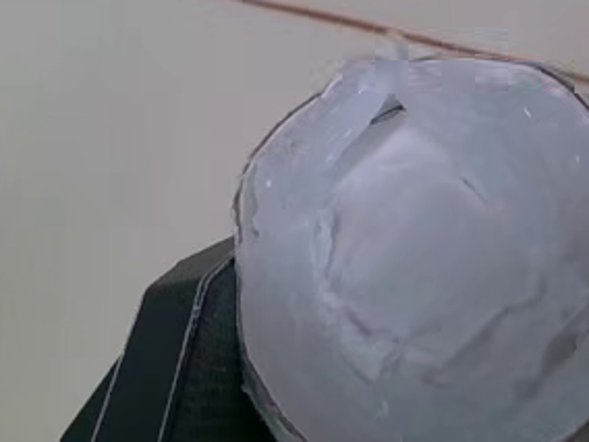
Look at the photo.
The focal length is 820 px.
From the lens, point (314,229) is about 8 cm away.
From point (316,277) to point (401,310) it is 1 cm.
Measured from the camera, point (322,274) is 8 cm away.
